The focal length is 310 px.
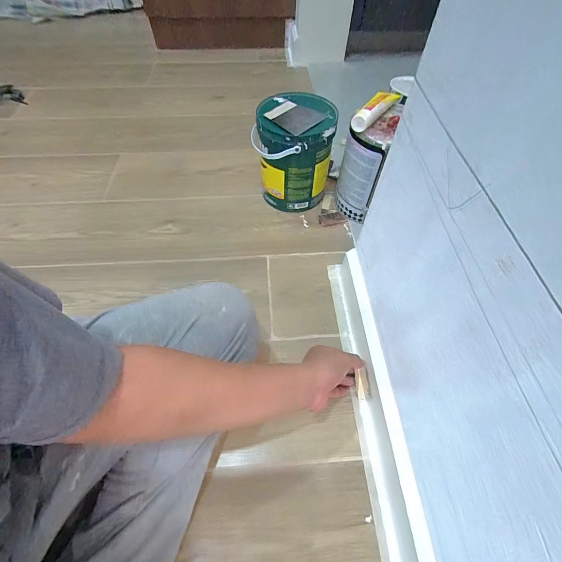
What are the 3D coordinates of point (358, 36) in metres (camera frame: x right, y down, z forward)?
(0.310, -0.983, 1.230)

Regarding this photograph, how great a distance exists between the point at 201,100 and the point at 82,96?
17.14 inches

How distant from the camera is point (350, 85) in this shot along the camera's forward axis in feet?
3.745

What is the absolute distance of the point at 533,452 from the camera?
21.4cm

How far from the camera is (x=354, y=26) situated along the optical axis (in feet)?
3.893

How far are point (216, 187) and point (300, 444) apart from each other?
0.647 metres

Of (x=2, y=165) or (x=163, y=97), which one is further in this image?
(x=163, y=97)

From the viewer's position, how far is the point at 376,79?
112.6 centimetres

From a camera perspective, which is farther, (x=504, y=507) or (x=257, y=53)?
(x=257, y=53)

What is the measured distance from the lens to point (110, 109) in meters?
1.052

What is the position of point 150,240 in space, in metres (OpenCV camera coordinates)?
(-0.304, -0.096, 0.717)

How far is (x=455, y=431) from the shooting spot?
1.017 ft

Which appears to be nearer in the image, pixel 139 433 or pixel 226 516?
pixel 139 433

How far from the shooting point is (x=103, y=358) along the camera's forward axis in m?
0.274

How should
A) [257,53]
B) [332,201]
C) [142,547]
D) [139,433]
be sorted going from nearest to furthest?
[139,433] → [142,547] → [332,201] → [257,53]

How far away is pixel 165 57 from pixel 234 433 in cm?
142.1

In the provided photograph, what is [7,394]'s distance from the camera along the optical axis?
19.5cm

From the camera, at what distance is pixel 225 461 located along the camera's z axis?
1.533 ft

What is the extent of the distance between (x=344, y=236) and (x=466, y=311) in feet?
1.516

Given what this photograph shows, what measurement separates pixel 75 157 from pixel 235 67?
0.685 metres

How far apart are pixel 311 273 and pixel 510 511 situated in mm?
482

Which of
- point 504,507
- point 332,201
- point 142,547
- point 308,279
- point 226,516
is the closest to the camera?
point 504,507

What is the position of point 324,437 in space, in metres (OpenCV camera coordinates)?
(0.070, 0.250, 0.490)
